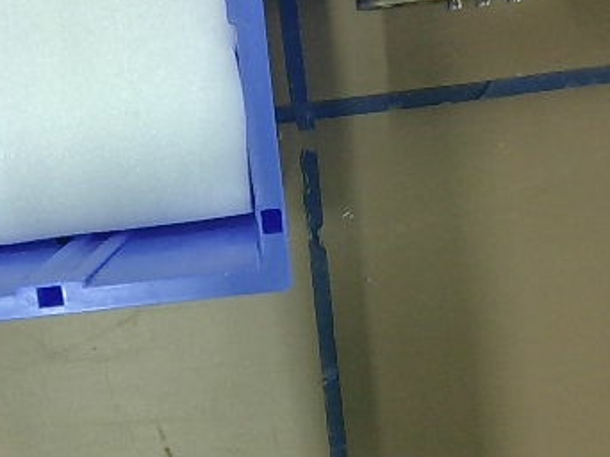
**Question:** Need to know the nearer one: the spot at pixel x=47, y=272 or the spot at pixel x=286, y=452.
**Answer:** The spot at pixel x=47, y=272

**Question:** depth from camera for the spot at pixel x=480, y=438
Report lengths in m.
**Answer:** About 0.492 metres

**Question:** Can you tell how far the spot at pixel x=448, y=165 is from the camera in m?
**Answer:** About 0.468 metres

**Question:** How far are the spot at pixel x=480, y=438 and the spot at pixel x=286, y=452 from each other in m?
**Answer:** About 0.115 metres

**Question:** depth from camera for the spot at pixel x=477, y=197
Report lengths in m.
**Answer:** About 0.471 metres

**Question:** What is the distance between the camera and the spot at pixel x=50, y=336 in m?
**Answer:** About 0.469 metres

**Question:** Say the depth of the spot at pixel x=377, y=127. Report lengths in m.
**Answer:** About 0.463 metres

